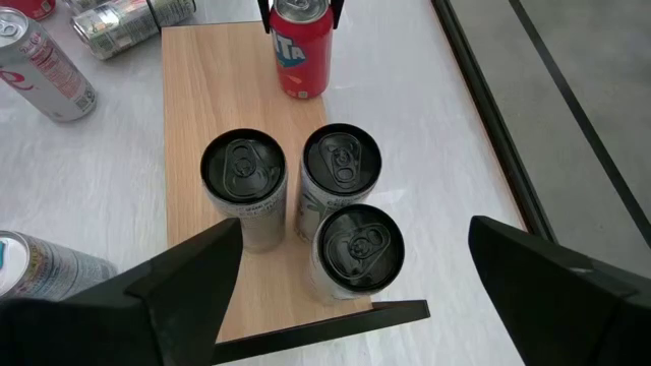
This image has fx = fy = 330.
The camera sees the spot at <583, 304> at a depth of 68 mm.
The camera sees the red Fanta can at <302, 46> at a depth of 333 mm.
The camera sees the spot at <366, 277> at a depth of 196 mm.
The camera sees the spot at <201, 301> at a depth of 77 mm.
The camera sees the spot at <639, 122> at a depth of 1737 mm.
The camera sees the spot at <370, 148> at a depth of 227 mm.
